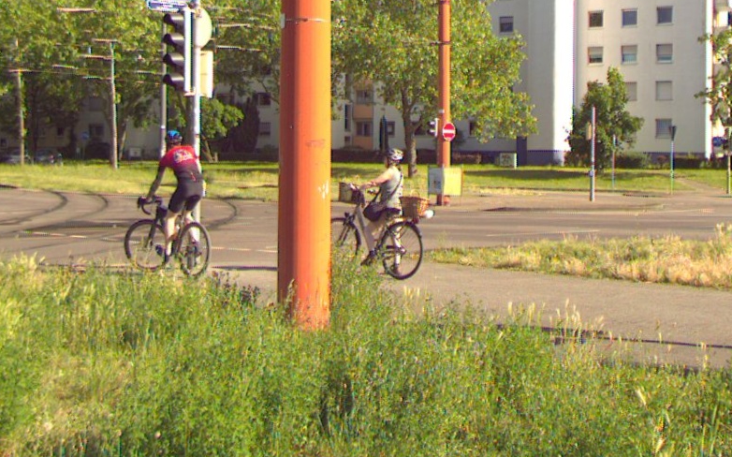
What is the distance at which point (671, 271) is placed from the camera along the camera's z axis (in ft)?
38.6

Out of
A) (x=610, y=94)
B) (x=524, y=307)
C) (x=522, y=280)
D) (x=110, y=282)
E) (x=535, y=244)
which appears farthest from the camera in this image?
(x=610, y=94)

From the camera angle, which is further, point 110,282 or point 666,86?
point 666,86

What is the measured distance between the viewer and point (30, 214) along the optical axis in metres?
23.3

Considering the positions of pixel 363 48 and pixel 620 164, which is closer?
pixel 363 48

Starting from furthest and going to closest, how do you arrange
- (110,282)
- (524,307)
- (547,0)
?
(547,0) > (524,307) > (110,282)

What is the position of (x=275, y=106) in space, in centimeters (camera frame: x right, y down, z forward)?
(-75, -98, 758)

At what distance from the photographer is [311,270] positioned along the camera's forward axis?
7644 mm

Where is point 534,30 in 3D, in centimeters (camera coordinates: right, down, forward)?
(1295, -1472, 7018)

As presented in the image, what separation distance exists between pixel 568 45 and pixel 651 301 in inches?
2596

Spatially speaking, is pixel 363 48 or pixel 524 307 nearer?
pixel 524 307

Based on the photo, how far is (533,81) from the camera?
70.5m

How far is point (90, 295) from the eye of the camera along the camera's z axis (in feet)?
25.7

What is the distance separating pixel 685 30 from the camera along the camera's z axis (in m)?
69.1

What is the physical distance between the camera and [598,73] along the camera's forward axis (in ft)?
237

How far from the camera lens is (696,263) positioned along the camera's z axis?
11.7 metres

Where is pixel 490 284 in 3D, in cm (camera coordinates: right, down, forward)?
(144, 60, 1079)

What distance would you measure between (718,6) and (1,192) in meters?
65.1

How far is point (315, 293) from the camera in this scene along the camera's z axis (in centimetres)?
768

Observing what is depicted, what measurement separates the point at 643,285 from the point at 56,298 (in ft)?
21.3

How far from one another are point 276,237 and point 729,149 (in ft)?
184

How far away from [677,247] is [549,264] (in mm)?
1676

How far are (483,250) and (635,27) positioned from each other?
6190cm
